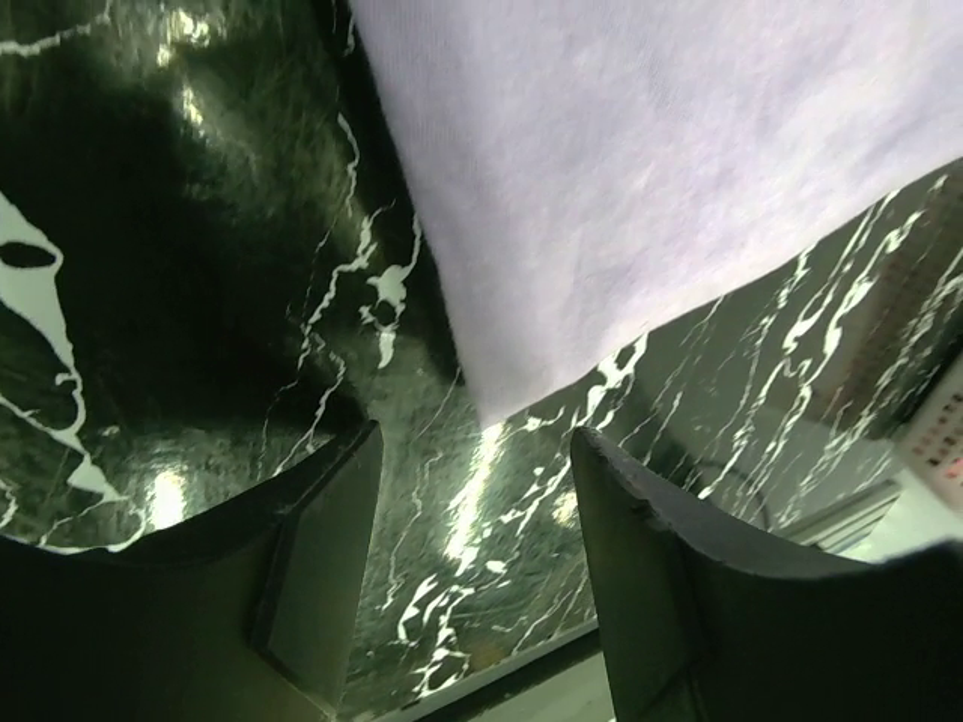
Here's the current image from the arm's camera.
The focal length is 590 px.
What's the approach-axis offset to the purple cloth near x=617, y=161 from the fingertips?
0.039 m
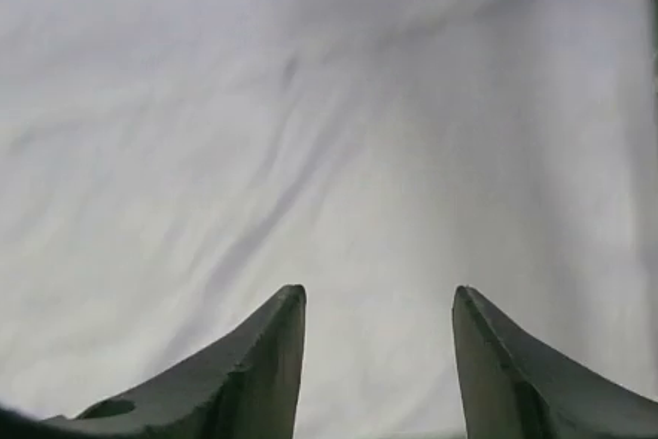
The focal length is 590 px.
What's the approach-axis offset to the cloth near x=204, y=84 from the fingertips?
0.136 m
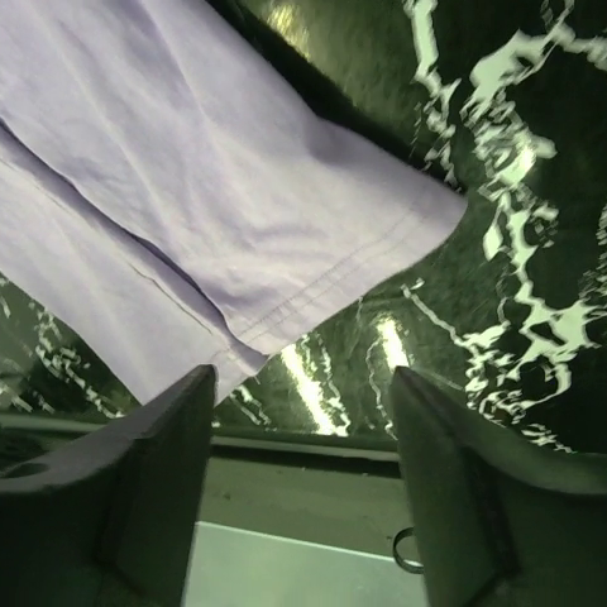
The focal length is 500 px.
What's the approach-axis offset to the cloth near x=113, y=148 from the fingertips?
0.123 m
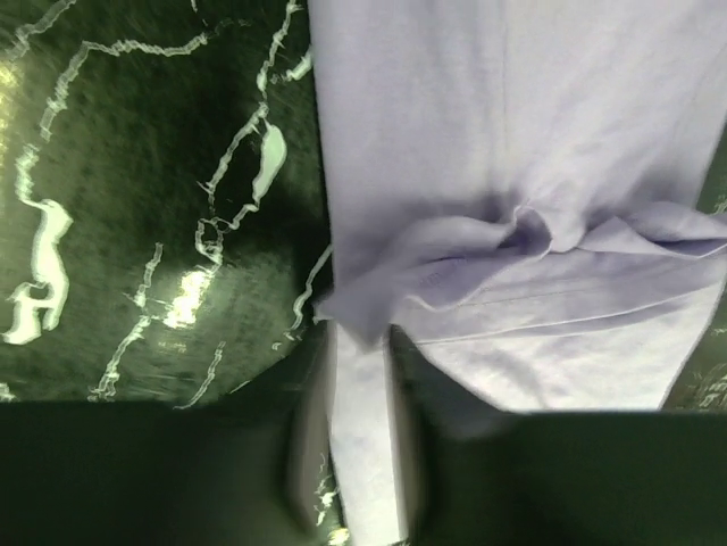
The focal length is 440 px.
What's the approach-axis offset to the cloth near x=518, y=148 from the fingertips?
0.075 m
